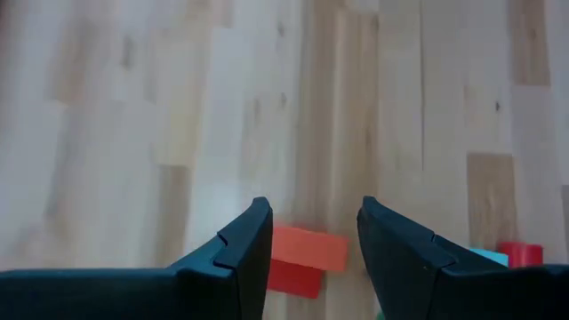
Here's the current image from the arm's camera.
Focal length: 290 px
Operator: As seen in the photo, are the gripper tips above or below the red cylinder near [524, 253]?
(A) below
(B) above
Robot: (B)
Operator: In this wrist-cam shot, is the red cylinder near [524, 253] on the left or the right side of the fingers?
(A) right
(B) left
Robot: (A)
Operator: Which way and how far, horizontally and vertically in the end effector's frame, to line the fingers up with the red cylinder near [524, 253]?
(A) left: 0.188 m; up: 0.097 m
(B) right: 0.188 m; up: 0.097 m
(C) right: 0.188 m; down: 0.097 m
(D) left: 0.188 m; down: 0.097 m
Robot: (C)
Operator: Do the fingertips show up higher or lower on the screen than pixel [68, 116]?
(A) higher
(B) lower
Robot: (B)
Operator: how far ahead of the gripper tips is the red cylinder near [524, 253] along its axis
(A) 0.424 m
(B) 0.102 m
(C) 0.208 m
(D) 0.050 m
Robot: (B)
